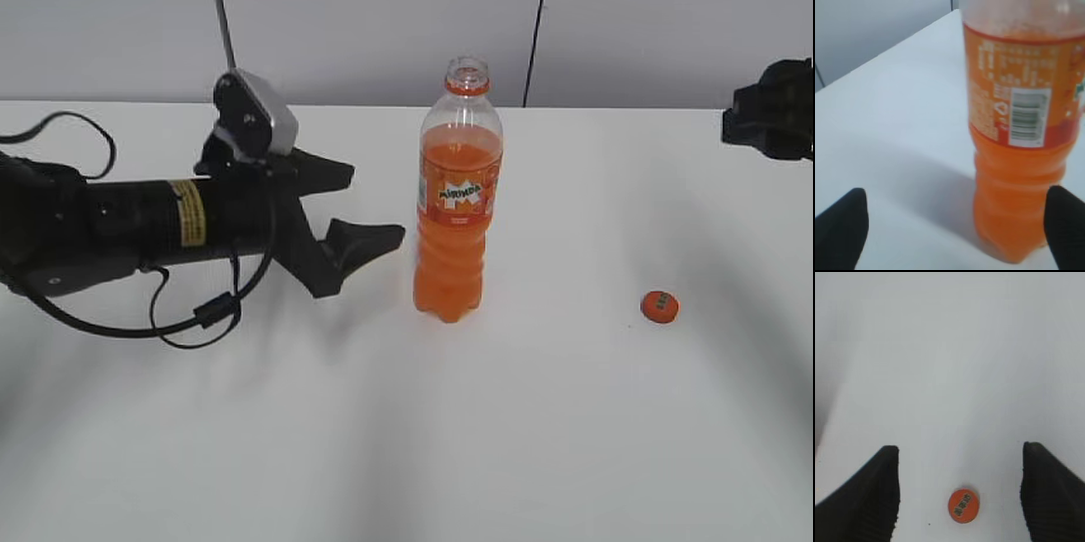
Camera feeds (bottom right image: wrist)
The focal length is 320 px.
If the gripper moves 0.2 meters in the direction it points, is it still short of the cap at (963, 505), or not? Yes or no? No
